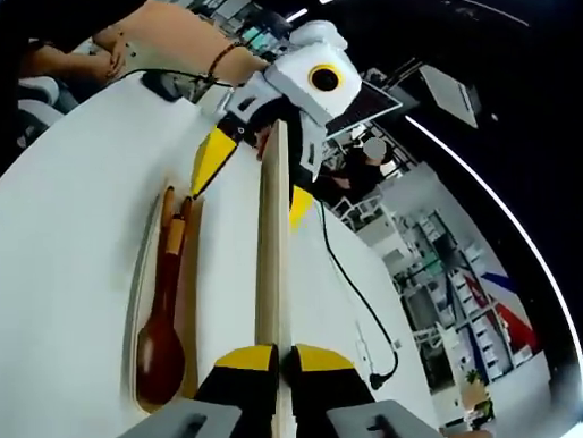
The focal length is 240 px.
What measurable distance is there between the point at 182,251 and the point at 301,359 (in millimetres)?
174

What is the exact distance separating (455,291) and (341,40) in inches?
200.28

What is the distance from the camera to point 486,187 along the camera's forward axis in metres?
2.984

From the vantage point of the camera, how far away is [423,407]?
50.2cm

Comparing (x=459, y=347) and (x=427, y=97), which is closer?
(x=459, y=347)

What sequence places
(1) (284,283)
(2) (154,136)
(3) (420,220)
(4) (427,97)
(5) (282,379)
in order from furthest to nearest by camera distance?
(3) (420,220), (4) (427,97), (2) (154,136), (1) (284,283), (5) (282,379)

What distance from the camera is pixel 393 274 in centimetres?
379.9

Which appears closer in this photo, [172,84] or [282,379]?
[282,379]

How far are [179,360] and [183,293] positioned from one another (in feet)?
0.223

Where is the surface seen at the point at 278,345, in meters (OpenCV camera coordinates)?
(-0.006, 0.061, 0.104)

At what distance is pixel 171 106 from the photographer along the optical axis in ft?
1.250

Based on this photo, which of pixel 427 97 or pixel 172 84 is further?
pixel 427 97

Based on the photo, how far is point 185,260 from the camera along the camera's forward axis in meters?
0.220

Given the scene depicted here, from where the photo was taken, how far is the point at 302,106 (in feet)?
0.676

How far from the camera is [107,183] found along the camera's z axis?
0.621 ft

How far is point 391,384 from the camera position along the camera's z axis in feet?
1.383

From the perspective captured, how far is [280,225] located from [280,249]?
15 millimetres

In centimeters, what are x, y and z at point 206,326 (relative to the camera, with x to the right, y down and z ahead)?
(-7.9, 9.9, 19.8)

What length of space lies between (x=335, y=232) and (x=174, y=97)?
55.0 centimetres

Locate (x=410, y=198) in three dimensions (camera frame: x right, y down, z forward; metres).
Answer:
(2.894, -0.552, 5.338)

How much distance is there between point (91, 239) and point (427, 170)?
20.899 feet

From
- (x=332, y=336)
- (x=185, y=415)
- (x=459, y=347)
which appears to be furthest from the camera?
(x=459, y=347)

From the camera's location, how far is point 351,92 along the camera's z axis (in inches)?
7.19
